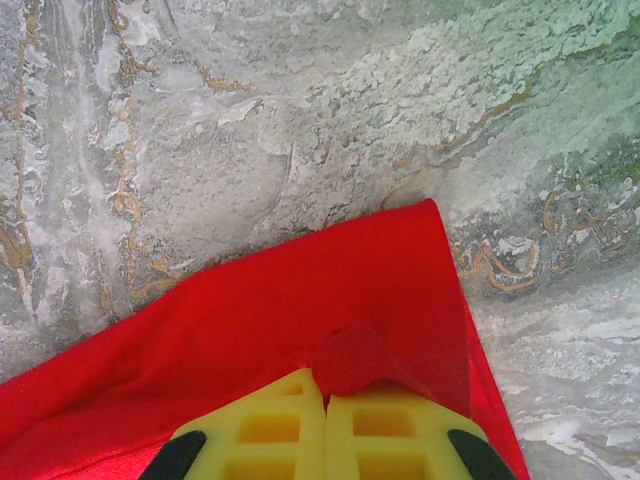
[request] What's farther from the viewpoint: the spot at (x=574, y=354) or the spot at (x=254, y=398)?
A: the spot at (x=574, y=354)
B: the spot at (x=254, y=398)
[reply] A
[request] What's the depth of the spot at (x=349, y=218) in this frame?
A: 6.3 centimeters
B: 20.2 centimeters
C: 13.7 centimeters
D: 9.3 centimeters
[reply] C
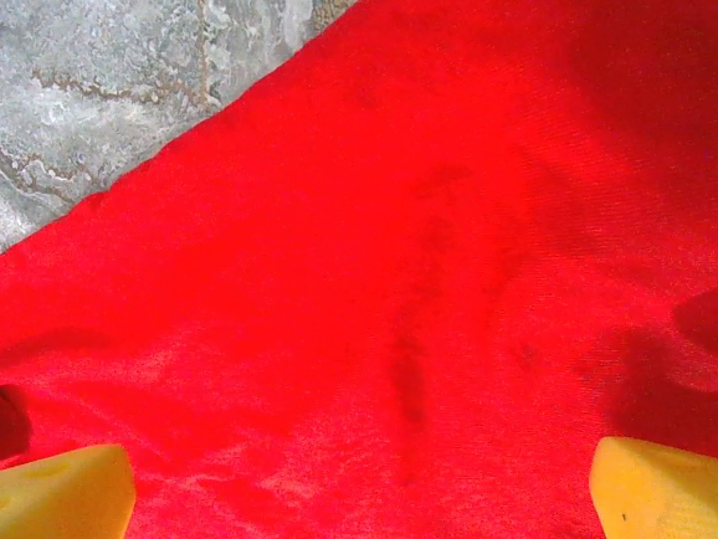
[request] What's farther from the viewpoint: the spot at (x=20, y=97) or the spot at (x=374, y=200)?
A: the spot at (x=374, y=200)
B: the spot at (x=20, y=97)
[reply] B
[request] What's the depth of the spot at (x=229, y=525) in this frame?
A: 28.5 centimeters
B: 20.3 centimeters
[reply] B
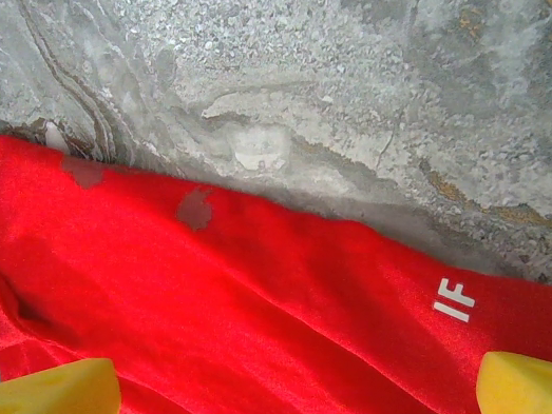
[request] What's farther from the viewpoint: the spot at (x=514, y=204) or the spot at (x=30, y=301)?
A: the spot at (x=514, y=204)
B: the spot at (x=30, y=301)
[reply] B
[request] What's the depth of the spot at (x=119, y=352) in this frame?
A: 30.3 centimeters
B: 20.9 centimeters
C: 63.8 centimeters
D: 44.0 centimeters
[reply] B
